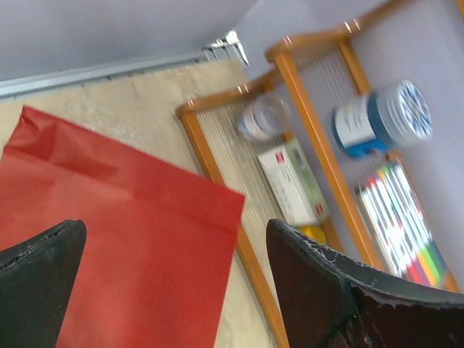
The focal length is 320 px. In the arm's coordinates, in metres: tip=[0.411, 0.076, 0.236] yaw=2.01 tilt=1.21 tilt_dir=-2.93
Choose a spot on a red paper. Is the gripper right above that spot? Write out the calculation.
Red paper: pixel (160, 215)
Going straight down, the gripper lands at: (92, 246)
Gap right in the image ~ 0.060 m
Gap up in the image ~ 0.031 m
Image right, in the arm's axes = (cos(yaw), sin(yaw)) = (cos(2.01), sin(2.01)) = (-0.425, 0.905)
Image up, in the arm's axes = (-sin(yaw), cos(yaw)) = (-0.905, -0.425)
Move = gap right * image right + gap up * image up = 0.060 * (-0.425, 0.905) + 0.031 * (-0.905, -0.425) = (-0.054, 0.041) m
Goal = tip + move = (0.411, 0.076) + (-0.054, 0.041) = (0.357, 0.117) m
Length of the move = sqrt((-0.054)**2 + 0.041**2) = 0.068 m
Lined up (within 0.02 m)? 0.068 >= 0.02, so no
